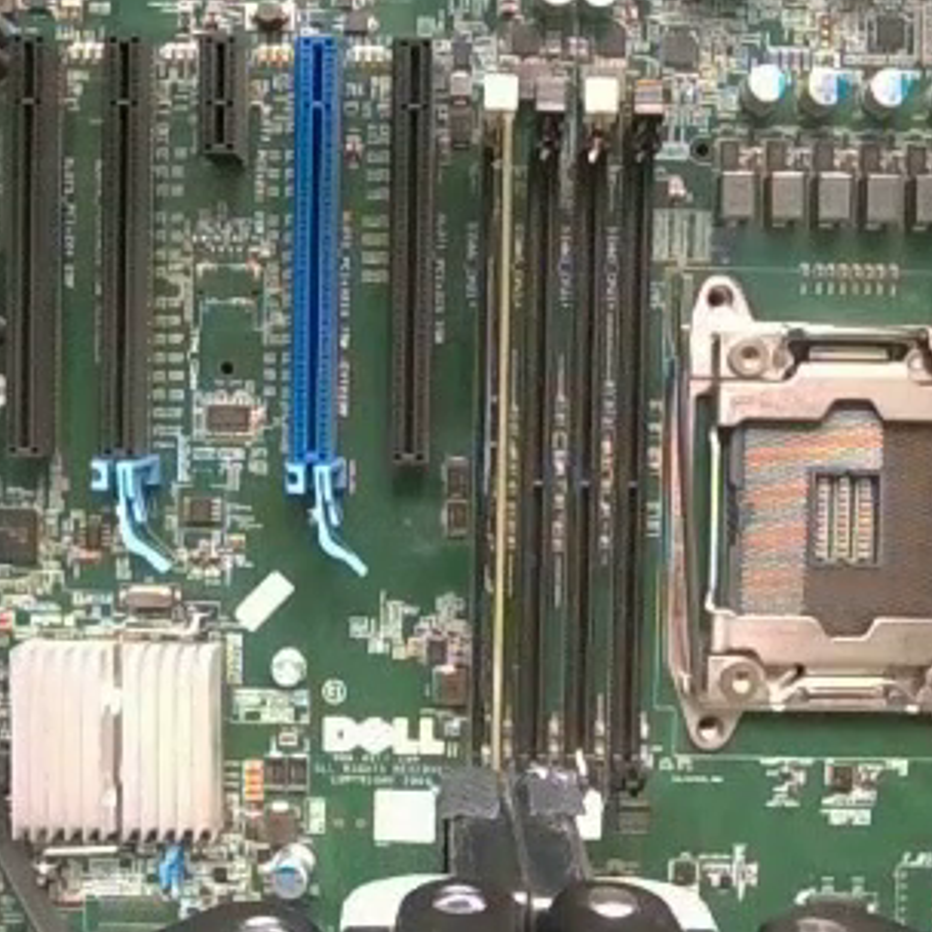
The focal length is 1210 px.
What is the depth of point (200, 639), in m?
0.266
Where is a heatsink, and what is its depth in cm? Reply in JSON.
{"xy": [118, 718], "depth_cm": 25.8}
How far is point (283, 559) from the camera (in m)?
0.266
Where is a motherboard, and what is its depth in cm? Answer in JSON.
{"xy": [587, 136], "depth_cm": 25.2}
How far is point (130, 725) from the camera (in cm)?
25.5
